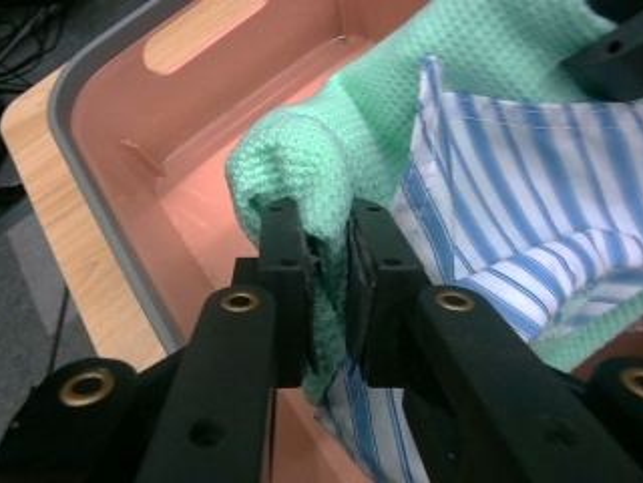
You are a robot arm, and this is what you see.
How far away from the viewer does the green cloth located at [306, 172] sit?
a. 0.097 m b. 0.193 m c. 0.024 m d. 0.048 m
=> a
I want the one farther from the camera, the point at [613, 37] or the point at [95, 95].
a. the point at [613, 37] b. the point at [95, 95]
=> b
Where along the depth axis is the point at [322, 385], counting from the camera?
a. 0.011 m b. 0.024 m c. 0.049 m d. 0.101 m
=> d
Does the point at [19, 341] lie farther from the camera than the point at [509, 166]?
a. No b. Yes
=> b
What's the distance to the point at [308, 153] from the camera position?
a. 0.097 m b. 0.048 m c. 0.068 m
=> a
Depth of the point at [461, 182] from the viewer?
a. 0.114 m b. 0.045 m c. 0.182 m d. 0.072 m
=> a
